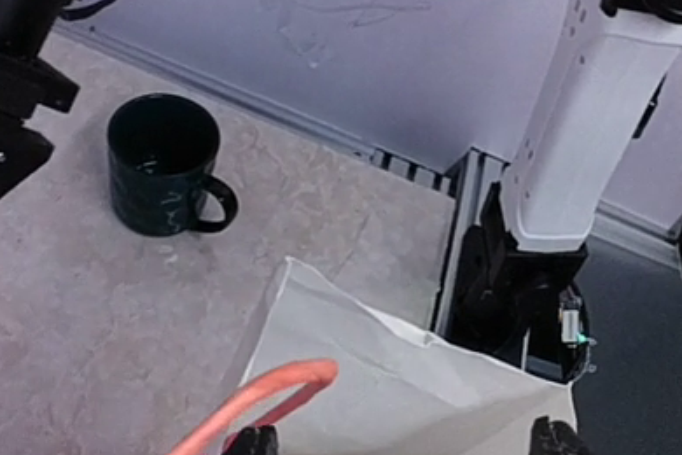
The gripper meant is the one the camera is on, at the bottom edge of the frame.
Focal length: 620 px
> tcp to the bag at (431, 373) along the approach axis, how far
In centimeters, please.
~9.1 cm.
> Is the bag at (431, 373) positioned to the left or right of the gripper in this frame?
Right.
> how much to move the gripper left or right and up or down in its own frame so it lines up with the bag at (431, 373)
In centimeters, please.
1.1 cm to the right; 7.9 cm down.
